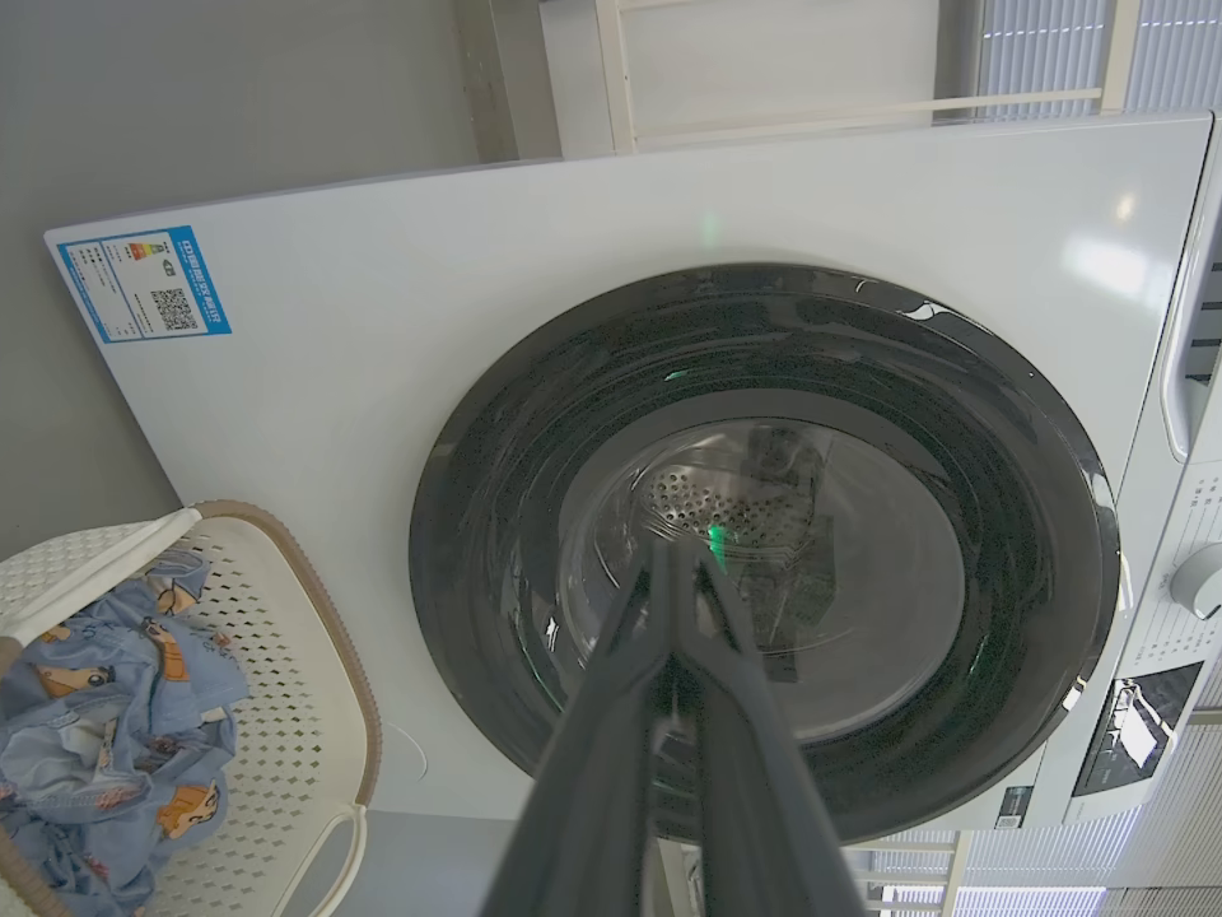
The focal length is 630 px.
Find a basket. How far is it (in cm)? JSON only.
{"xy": [303, 766], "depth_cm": 47.3}
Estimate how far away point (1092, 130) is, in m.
0.293
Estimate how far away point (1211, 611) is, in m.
0.407
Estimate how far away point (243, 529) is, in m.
0.396
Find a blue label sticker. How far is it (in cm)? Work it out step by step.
Location: (139, 275)
Endpoints: (135, 233), (151, 339)
Apparent size = √((151 - 135)² + (339 - 233)²) = 107 px
True size ≈ 6.4 cm
Depth = focal length · true size / apparent size = 630 · 6.4 / 107 = 37.7 cm
